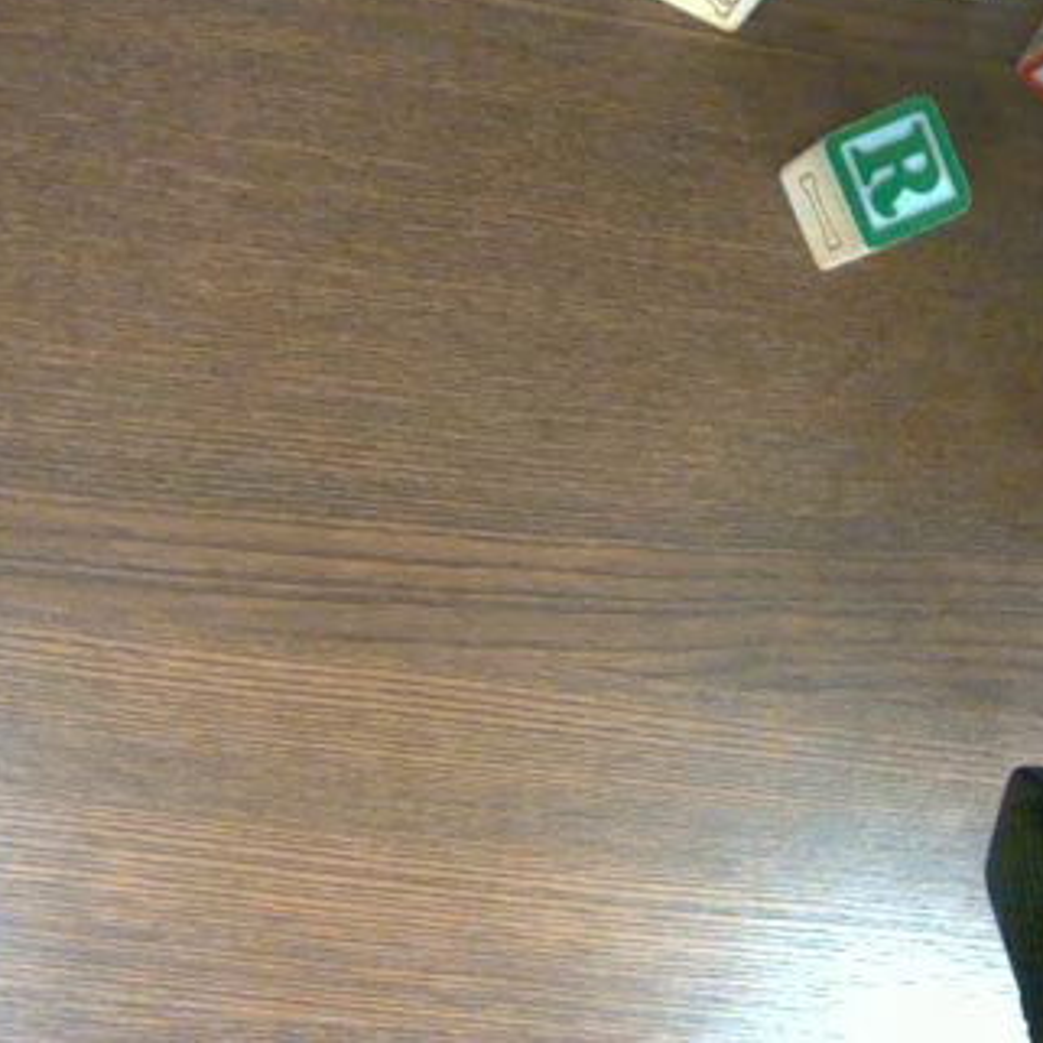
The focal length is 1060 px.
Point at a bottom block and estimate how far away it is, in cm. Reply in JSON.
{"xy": [875, 183], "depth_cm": 25.2}
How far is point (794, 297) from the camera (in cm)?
28.2
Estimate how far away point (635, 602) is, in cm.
28.1
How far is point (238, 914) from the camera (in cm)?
27.6
